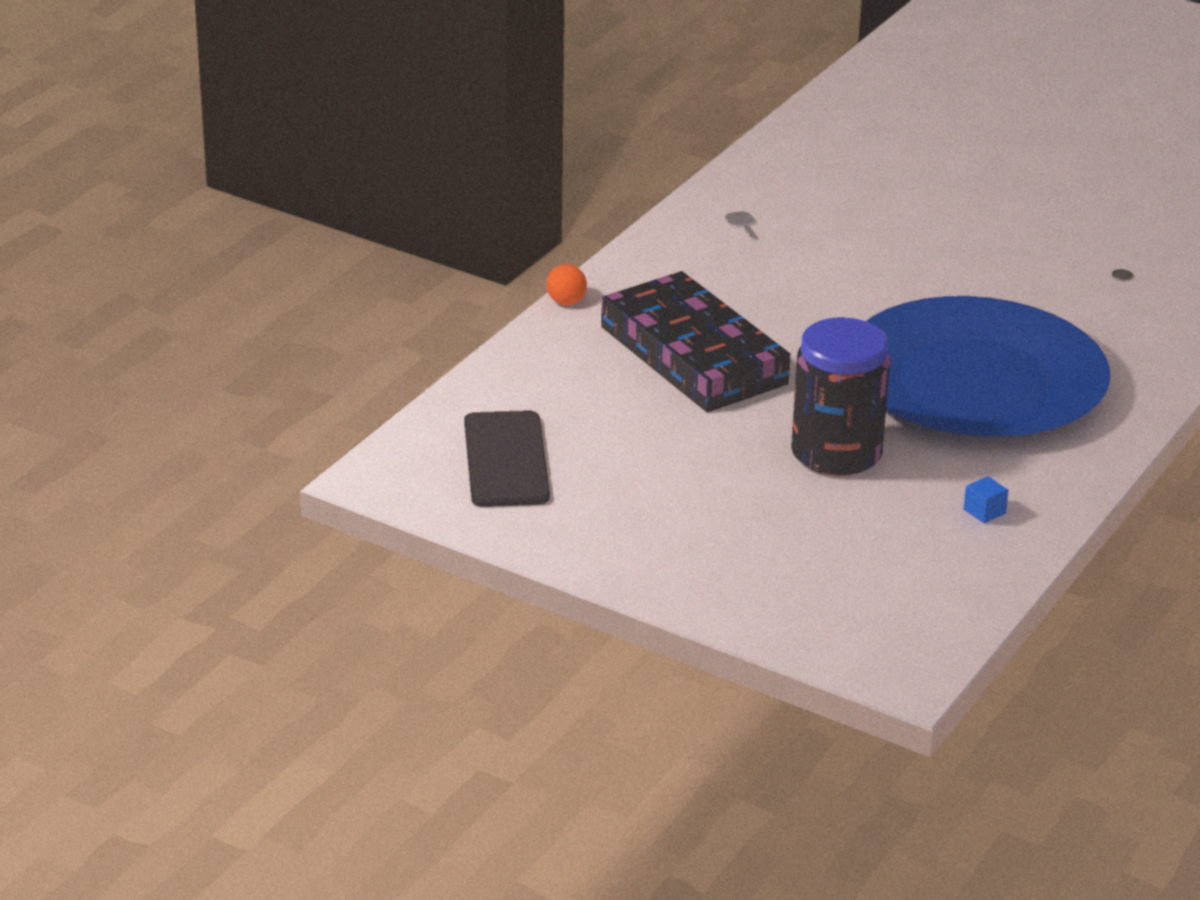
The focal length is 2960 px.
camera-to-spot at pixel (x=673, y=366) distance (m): 2.75
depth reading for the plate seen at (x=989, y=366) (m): 2.80
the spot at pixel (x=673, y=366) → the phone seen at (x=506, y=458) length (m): 0.21
